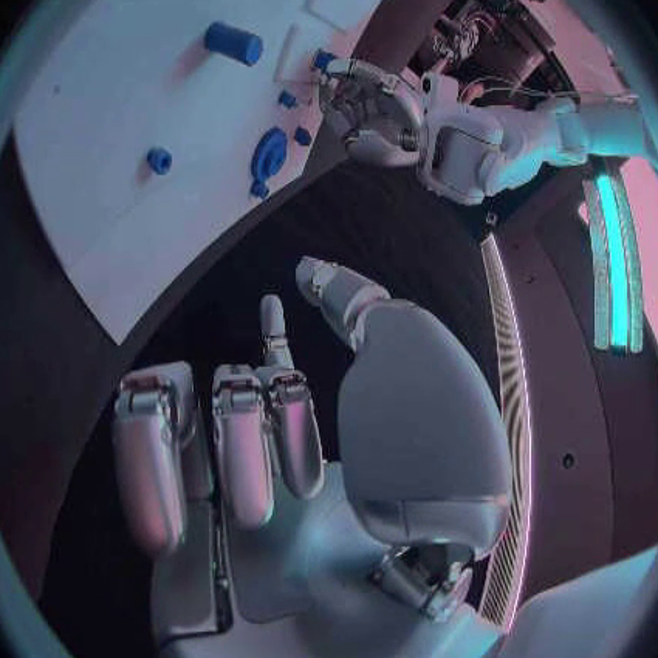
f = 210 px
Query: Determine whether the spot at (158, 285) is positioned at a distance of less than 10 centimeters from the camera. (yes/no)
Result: No
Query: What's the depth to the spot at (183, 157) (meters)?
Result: Approximately 0.117 meters
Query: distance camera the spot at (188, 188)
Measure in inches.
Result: Approximately 5.7 inches
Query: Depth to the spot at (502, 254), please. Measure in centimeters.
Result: Approximately 184.1 centimeters
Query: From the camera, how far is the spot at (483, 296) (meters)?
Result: Approximately 1.648 meters
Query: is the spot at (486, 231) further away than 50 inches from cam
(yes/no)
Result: Yes
